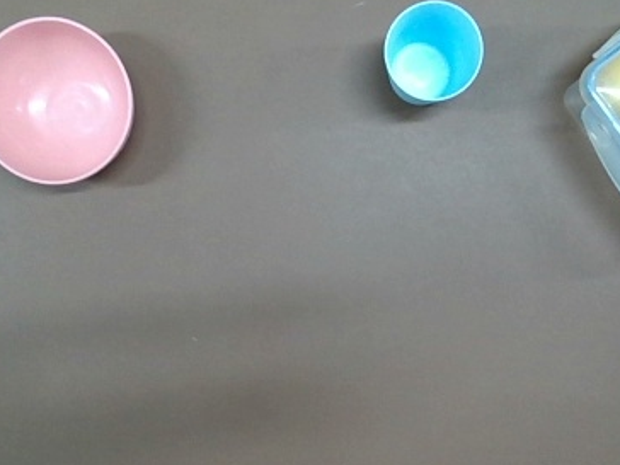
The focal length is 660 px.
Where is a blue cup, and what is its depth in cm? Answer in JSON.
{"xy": [431, 41], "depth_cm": 57.6}
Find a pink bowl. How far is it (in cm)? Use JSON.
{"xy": [50, 89], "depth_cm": 57.2}
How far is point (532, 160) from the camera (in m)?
0.599
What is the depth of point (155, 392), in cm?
61.9
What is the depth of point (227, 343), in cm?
61.4
